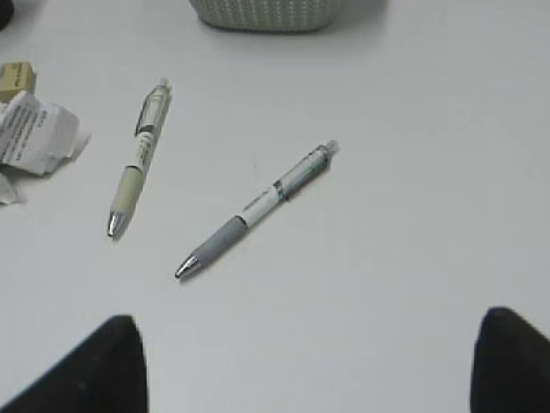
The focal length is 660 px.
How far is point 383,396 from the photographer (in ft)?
1.120

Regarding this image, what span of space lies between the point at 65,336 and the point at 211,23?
0.927 ft

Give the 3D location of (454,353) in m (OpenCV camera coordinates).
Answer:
(0.097, 0.080, 0.353)

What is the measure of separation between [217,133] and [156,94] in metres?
0.059

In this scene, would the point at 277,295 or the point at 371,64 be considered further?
the point at 371,64

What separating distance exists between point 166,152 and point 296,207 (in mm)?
103

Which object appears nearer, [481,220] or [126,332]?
[126,332]

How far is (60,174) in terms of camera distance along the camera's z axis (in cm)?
45.6

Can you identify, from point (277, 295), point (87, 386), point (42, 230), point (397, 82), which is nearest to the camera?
point (87, 386)

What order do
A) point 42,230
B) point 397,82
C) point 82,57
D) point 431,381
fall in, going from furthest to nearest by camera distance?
1. point 82,57
2. point 397,82
3. point 42,230
4. point 431,381

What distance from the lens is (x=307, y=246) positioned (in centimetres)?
40.5

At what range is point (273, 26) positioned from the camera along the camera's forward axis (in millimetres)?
530

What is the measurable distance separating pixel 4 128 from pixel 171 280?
148 mm

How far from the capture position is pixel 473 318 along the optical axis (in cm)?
36.6

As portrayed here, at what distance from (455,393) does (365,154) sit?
176 mm

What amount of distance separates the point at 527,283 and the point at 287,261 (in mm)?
141

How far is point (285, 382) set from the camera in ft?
1.150

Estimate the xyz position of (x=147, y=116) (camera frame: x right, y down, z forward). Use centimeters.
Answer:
(-8.9, -6.3, 47.7)

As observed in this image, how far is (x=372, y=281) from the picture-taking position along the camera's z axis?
0.386 m

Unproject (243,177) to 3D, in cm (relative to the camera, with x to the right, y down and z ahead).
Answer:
(-2.1, -1.9, 44.4)

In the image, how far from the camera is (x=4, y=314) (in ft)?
1.279

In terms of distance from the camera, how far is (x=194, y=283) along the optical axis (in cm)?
39.4

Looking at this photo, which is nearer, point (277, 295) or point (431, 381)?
point (431, 381)
